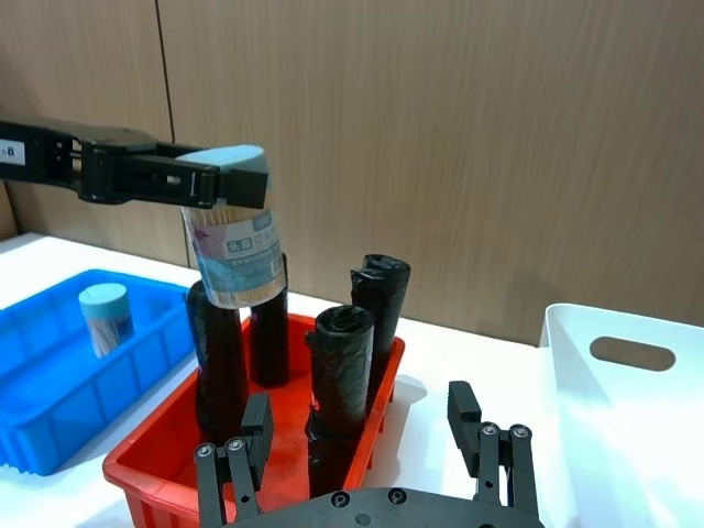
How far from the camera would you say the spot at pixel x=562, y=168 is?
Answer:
Approximately 48.6 centimetres.
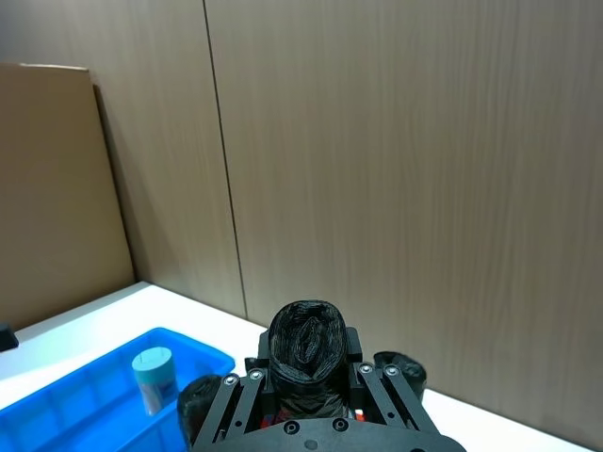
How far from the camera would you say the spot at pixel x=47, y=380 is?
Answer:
Approximately 59.2 centimetres.
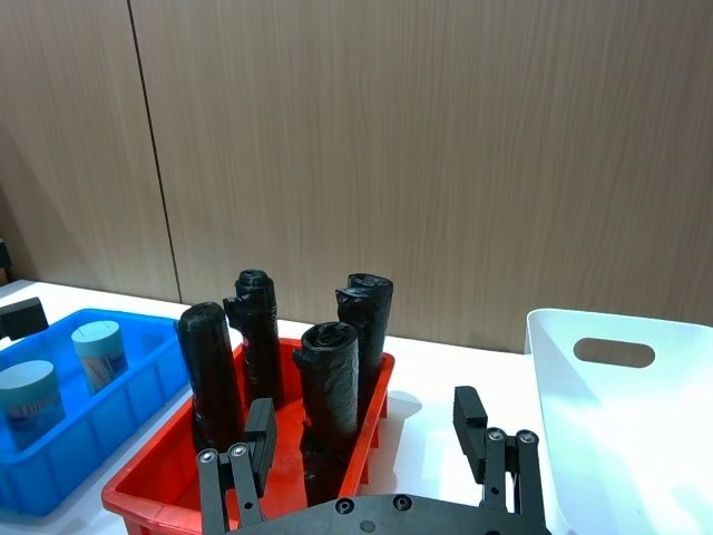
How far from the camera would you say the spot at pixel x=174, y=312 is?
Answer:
Approximately 72.7 centimetres.
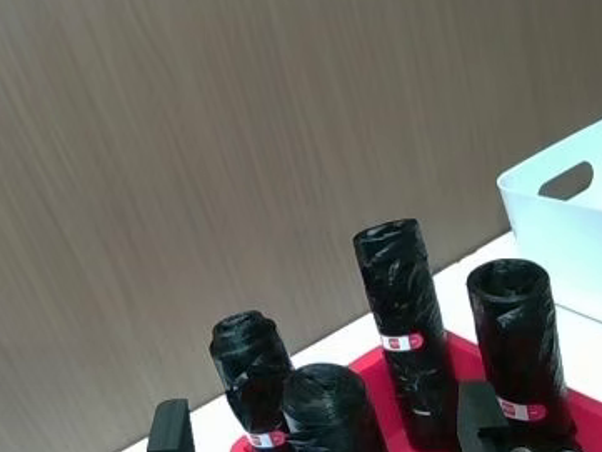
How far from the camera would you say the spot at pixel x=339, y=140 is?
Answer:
Approximately 61.2 centimetres.
